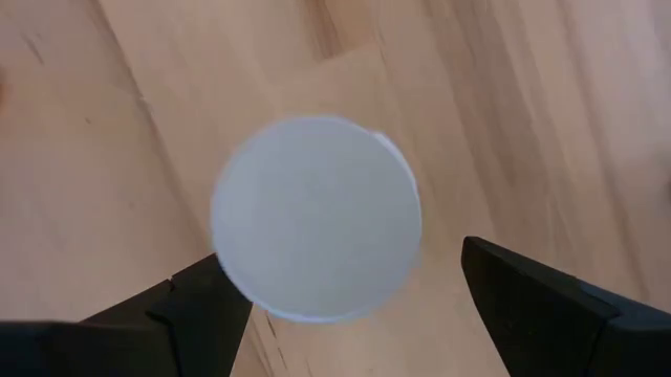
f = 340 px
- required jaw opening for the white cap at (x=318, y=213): 4.3 cm
